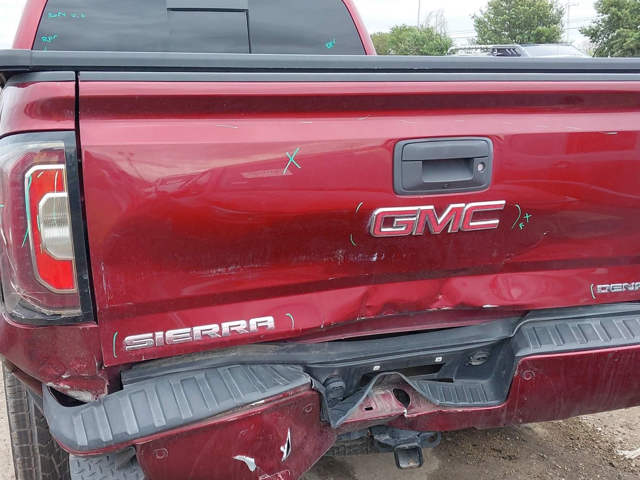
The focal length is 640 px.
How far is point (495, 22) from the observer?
48.9 m

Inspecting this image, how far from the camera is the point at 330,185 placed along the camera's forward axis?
1.80 m

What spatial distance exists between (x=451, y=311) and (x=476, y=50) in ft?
53.2

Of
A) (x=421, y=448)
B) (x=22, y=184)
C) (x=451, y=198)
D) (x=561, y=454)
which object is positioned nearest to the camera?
(x=22, y=184)

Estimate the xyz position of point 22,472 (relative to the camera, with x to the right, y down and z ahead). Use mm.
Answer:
(-1138, 889, 2384)

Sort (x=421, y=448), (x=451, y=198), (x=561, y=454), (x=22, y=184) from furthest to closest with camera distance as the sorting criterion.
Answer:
1. (x=561, y=454)
2. (x=421, y=448)
3. (x=451, y=198)
4. (x=22, y=184)

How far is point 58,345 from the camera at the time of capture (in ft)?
5.52

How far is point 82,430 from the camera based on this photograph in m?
1.62

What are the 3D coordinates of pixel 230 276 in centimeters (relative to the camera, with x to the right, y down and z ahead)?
(-25, 10, 179)

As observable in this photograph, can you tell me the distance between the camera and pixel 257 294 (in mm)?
1841

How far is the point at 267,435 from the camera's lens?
176 centimetres

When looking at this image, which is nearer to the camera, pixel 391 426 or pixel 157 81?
pixel 157 81

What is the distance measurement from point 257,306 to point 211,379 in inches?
9.7

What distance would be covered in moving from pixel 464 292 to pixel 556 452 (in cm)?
151

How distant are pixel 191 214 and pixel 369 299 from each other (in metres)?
0.63

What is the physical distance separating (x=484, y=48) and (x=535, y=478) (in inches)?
486

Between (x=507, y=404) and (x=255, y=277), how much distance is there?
0.93 metres

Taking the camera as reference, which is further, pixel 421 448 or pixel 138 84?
pixel 421 448

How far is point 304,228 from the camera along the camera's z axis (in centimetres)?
181

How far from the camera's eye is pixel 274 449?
1.79m

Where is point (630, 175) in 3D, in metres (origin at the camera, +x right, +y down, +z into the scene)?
(0.99, -0.20, 2.10)

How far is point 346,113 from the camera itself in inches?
72.7

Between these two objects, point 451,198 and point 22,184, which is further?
point 451,198
